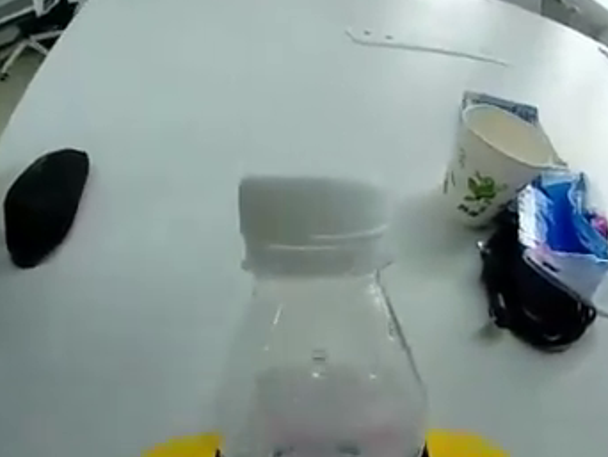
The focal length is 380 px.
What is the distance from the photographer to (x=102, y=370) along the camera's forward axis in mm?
185

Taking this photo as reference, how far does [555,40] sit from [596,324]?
1.001 meters

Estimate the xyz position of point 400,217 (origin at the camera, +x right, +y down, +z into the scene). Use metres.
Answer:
(0.073, -0.009, 0.280)

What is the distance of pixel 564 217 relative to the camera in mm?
251

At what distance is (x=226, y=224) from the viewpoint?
258 mm

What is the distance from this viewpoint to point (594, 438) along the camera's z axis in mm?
177

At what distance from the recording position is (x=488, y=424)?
0.186m

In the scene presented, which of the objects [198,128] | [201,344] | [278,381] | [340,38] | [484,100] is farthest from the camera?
[340,38]

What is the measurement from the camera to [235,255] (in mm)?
243

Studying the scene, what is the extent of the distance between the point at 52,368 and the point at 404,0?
0.847 m

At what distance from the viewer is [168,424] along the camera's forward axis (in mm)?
173

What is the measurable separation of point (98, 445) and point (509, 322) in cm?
26.7

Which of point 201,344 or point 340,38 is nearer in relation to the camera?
point 201,344

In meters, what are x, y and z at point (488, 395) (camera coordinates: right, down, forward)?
(0.115, 0.103, 0.198)

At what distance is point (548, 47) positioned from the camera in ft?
2.404

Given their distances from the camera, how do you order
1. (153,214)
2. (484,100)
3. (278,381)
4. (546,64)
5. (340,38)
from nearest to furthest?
1. (278,381)
2. (153,214)
3. (484,100)
4. (340,38)
5. (546,64)

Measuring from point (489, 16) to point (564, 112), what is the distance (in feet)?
1.508

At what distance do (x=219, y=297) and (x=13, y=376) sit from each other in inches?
5.95

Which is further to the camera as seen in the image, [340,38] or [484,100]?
[340,38]

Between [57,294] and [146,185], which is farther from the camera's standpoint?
[146,185]

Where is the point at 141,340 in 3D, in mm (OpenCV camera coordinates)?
(-97, 64, 200)

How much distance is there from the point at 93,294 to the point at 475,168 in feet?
0.883

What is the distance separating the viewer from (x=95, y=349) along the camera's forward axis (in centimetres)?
19.2
